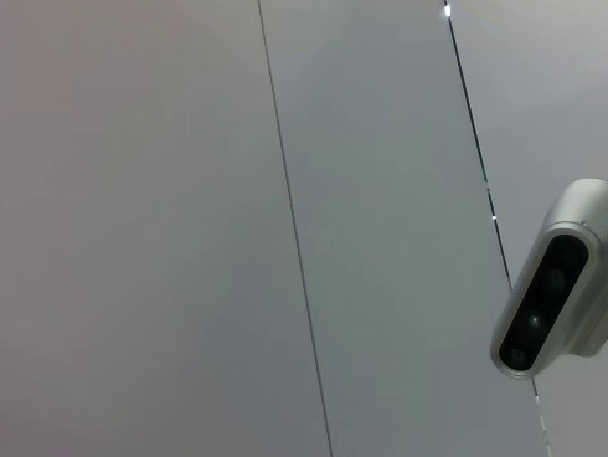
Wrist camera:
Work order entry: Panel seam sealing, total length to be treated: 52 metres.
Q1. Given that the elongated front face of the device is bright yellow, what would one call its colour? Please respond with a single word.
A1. Black

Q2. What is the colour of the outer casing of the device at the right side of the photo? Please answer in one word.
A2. Silver

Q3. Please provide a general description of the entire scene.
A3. The view is filled mostly by a smooth, pale surface crossed by two thin, slanting lines. A rounded device with several lens-like circles on its front extends into view from the right edge. No other distinct objects are plainly visible.

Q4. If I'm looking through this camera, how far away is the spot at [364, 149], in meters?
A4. 0.84 metres.

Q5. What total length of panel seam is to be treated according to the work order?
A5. The total length to be treated is 52 metres.

